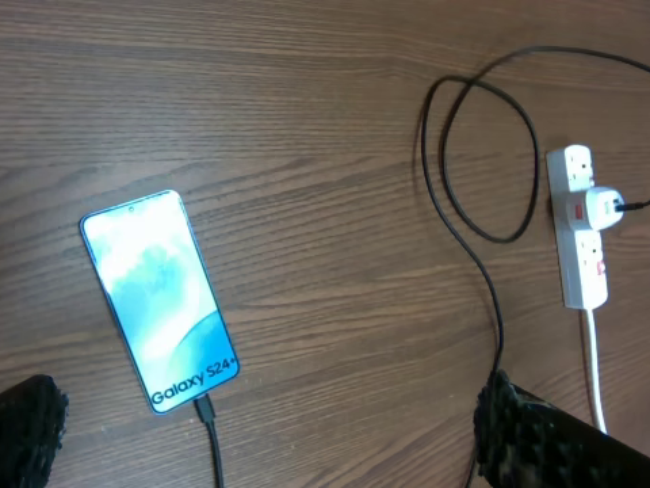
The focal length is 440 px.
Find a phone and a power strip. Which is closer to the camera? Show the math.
Phone: pixel (144, 250), depth: about 32.7 cm
Power strip: pixel (568, 161), depth: about 53.7 cm
Comparison: 32.7 < 53.7
Closer: phone
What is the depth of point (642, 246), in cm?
66.0
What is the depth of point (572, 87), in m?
0.592
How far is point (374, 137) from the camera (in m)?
0.437
